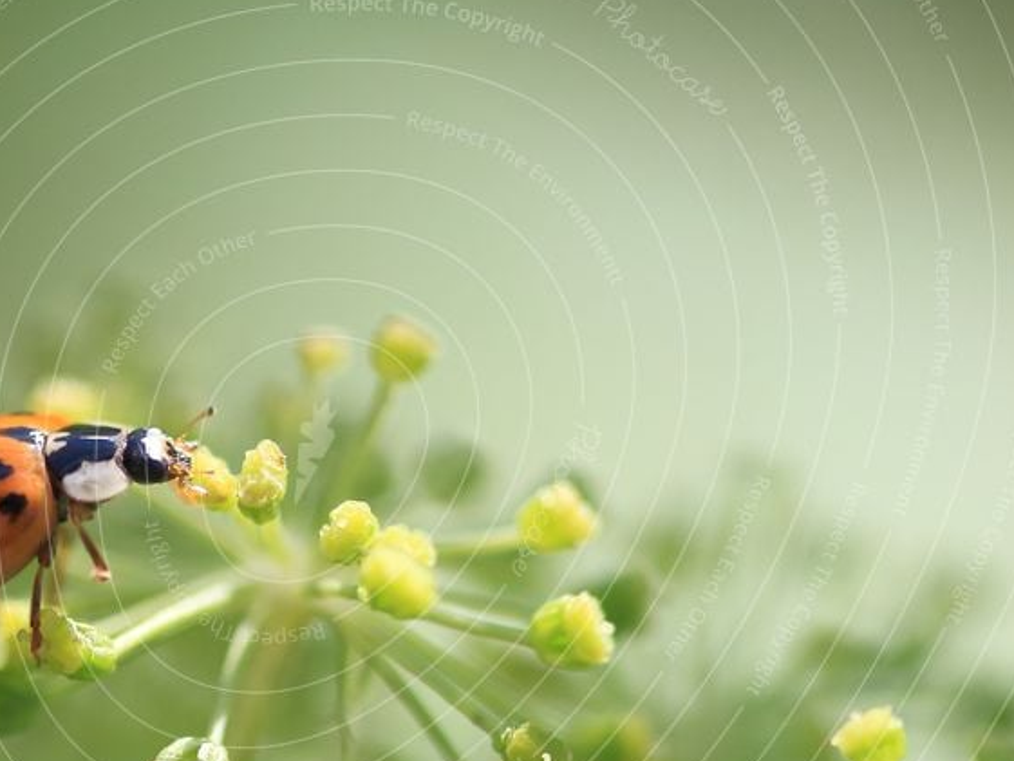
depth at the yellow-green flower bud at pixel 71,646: 5 cm
